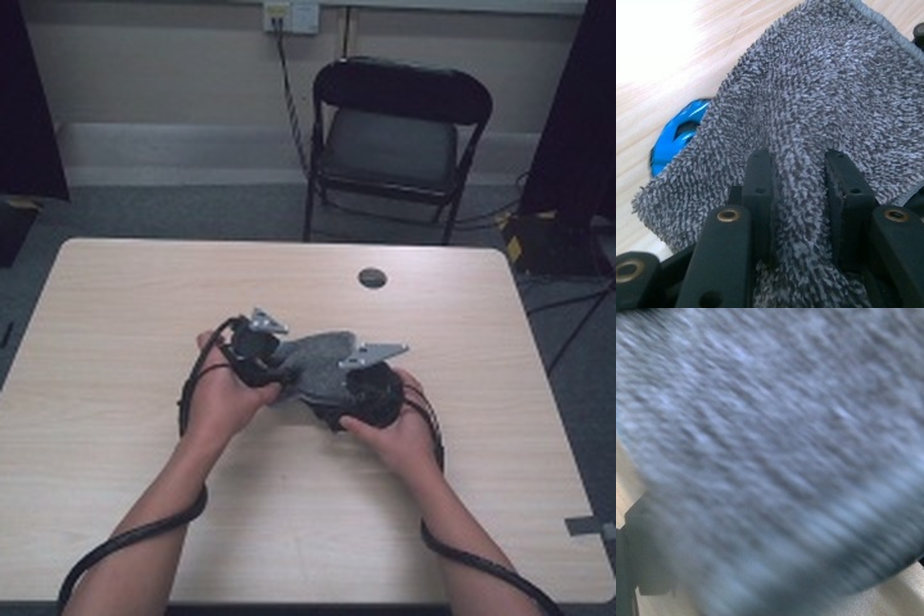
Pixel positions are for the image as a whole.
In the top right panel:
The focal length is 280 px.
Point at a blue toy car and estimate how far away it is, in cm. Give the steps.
Location: (677, 131)
Endpoints: (650, 162), (707, 99)
Size in the image = √((707 - 650)² + (162 - 99)²) = 85 px
True size ≈ 4.8 cm
Distance from the camera = focal length · true size / size in the image = 280 · 4.8 / 85 = 15.8 cm
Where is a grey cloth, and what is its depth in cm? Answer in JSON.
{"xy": [832, 102], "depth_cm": 11.1}
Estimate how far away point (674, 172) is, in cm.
10.3
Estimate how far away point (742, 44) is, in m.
0.223
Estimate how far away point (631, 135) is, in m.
0.177
